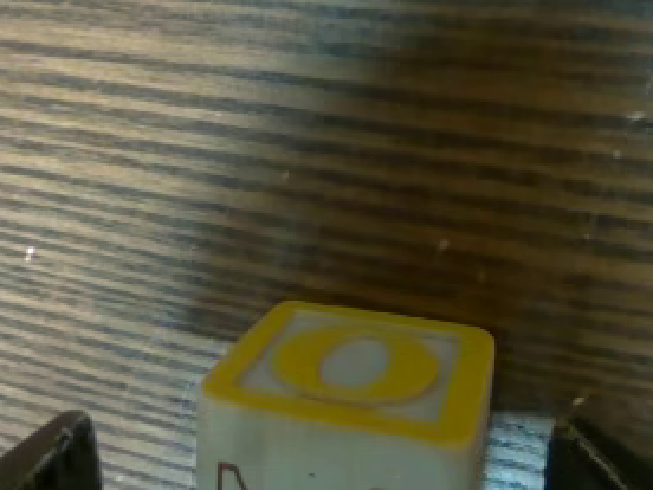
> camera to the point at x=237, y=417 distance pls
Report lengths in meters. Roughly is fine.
It's 0.08 m away.
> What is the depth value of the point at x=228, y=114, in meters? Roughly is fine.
Roughly 0.10 m.
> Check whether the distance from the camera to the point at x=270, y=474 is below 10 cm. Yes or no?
yes
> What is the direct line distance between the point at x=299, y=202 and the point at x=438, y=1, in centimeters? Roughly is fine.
Roughly 3 cm in a straight line.
